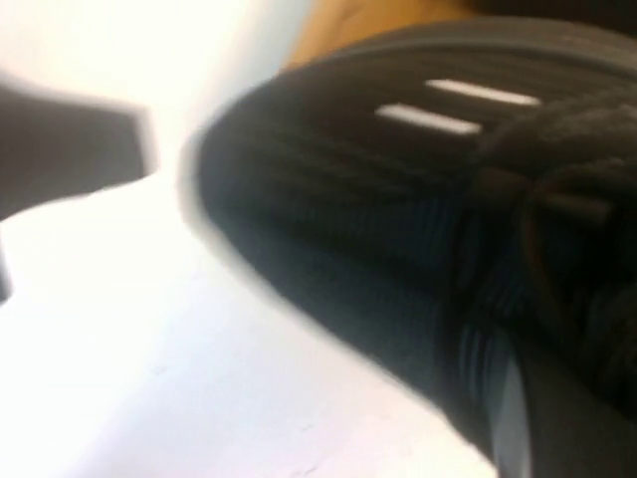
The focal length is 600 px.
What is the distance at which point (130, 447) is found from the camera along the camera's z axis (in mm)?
458

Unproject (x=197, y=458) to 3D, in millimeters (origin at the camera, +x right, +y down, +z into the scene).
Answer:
(-81, 154, 436)

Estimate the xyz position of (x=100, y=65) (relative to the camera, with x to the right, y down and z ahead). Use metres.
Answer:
(-0.196, -0.168, 0.563)

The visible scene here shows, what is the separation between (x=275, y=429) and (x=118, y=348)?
15.1 cm

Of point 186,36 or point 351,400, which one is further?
point 186,36

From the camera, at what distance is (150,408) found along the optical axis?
0.460 m

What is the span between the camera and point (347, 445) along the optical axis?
1.316 feet

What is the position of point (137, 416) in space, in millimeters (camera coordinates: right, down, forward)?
(-132, 131, 462)

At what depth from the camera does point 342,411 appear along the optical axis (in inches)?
16.05

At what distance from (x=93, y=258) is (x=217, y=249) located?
0.120 metres

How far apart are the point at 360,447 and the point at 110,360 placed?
0.707 ft

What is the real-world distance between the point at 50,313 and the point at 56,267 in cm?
4.0

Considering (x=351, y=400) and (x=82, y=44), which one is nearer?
(x=351, y=400)

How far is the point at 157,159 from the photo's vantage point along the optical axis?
20.23 inches

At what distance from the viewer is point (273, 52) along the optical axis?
49.5 centimetres

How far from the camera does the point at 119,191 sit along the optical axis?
520mm

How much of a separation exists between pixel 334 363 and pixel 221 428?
98 millimetres

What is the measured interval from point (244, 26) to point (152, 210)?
175mm

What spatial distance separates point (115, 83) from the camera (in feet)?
1.804

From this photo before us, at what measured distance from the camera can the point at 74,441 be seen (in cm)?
47.8
